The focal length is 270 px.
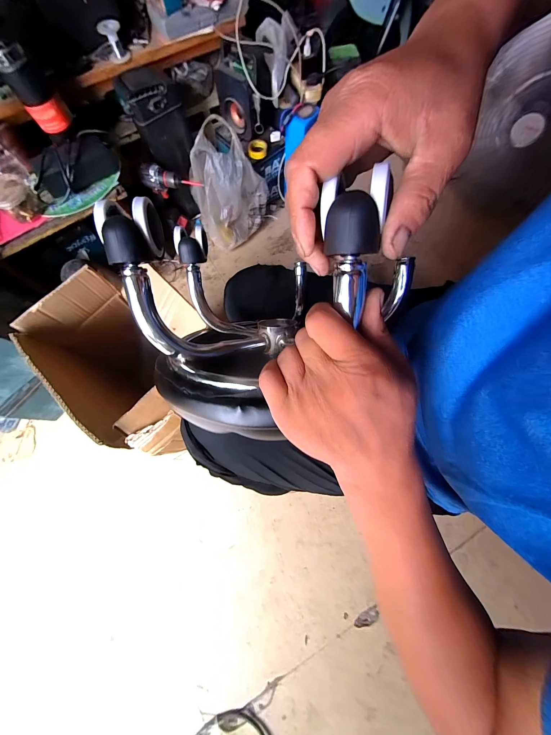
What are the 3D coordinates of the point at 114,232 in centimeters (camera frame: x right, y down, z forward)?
(-12.4, -10.4, 20.5)

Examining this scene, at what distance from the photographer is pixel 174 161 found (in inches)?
31.51

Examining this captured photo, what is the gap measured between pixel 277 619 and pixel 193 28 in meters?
1.54

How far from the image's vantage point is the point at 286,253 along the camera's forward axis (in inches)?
37.56

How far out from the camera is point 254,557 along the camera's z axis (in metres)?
0.71

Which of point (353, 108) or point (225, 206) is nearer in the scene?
point (353, 108)

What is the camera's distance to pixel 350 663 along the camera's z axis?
0.65 meters

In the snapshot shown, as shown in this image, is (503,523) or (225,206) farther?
(225,206)

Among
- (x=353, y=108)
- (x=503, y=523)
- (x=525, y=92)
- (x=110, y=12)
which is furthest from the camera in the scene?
(x=525, y=92)

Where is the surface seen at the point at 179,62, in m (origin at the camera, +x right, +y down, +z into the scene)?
(-0.269, -0.854, 0.742)

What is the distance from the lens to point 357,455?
0.623 ft

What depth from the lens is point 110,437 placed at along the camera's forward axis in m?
0.42

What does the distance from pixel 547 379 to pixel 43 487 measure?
1115mm

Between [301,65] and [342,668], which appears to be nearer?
[342,668]

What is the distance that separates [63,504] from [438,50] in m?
1.10

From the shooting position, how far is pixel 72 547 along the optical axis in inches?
29.67

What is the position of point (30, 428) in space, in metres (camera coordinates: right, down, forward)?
(-0.761, 0.188, 0.823)

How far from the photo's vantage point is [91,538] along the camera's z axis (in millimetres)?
753

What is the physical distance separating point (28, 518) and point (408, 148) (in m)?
1.15

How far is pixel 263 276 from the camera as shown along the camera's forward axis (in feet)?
1.49

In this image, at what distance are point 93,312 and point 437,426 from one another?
2.070 feet

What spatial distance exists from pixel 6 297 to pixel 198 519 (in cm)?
75.9

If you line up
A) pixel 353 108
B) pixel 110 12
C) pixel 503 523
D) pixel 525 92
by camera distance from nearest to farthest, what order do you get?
1. pixel 353 108
2. pixel 503 523
3. pixel 110 12
4. pixel 525 92
